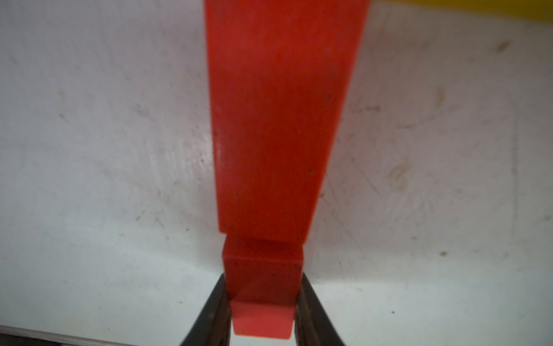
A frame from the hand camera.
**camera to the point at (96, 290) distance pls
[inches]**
approx. 4.8 in

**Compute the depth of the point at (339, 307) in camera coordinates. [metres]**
approx. 0.106 m

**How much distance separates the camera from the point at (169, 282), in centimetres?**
approx. 10.9 cm

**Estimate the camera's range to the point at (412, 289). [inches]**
approx. 3.6 in

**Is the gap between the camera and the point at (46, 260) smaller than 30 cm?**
yes

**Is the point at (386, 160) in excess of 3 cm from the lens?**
yes

